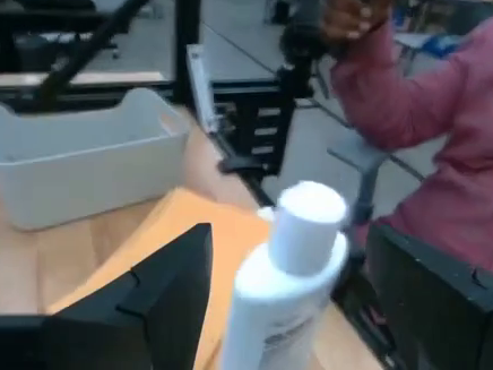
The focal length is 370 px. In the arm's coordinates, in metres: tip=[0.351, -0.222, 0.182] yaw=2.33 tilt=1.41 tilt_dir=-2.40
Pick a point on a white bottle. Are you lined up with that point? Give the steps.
White bottle: pixel (291, 268)
Going straight down, the gripper lands at: (266, 315)
Gap right in the image: about 0.007 m
Gap up in the image: about 0.011 m
Image right, in the arm's axes = (cos(yaw), sin(yaw)) = (cos(2.33), sin(2.33)) = (-0.688, 0.725)
Image up, in the arm's axes = (-sin(yaw), cos(yaw)) = (-0.725, -0.688)
Move = gap right * image right + gap up * image up = 0.007 * (-0.688, 0.725) + 0.011 * (-0.725, -0.688) = (-0.013, -0.002) m
New position = tip + move = (0.351, -0.222) + (-0.013, -0.002) = (0.338, -0.224) m
Length of the move = sqrt((-0.013)^2 + (-0.002)^2) = 0.013 m
Lined up (within 0.02 m)? 0.013 < 0.02, so yes
